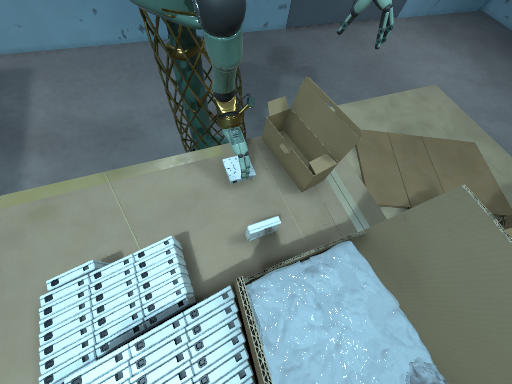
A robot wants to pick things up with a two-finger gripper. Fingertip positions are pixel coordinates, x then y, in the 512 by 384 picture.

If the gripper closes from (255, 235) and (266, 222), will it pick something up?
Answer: No

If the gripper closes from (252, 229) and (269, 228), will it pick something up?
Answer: No

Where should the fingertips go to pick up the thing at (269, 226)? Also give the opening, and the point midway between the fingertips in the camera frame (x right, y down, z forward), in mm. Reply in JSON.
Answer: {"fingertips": [[257, 219], [269, 237]], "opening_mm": 57, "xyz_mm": [20, 96, 528]}

